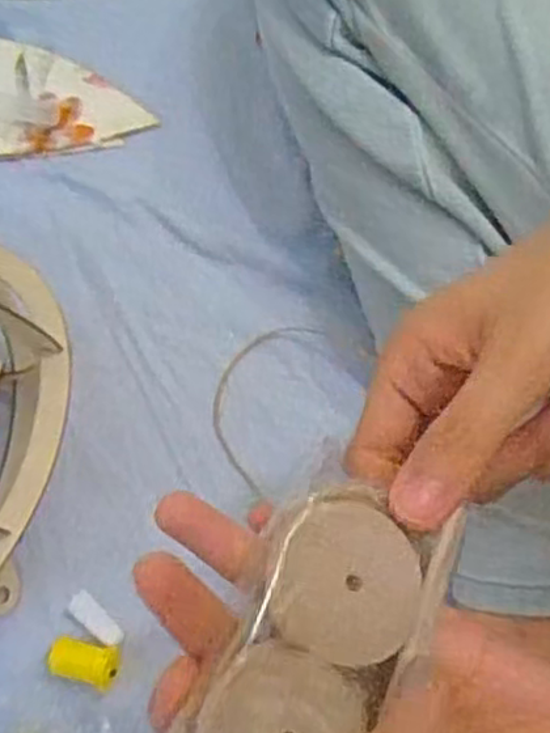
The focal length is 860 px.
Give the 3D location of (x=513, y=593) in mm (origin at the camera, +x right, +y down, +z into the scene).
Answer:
(112, 106, 403)

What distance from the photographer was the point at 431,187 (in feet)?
1.336

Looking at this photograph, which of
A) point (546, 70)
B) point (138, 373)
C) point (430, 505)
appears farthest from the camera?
point (138, 373)

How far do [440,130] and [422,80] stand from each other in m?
0.024

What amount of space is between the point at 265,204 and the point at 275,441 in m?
0.147

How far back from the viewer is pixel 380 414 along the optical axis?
292mm

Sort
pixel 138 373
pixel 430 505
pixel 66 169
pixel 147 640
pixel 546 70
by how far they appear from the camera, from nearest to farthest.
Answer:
pixel 430 505 → pixel 546 70 → pixel 147 640 → pixel 138 373 → pixel 66 169

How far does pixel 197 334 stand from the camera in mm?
480

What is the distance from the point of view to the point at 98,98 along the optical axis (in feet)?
1.761

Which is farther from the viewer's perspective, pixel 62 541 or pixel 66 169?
pixel 66 169

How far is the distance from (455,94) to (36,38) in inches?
11.77

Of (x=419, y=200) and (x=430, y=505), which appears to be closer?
(x=430, y=505)

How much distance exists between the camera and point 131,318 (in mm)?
487

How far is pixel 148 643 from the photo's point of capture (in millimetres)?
421

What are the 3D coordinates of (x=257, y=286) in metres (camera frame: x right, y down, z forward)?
(-0.010, -0.046, 0.491)

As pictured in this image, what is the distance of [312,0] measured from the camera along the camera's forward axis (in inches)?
16.07

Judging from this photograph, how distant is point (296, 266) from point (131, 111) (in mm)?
148

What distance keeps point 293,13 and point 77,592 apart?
0.306m

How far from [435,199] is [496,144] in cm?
3.7

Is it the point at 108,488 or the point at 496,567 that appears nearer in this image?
the point at 496,567

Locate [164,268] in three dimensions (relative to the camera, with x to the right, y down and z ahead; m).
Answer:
(-0.064, -0.056, 0.498)

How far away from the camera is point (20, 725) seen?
420mm

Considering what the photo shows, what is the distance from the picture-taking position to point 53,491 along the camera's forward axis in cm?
45.6
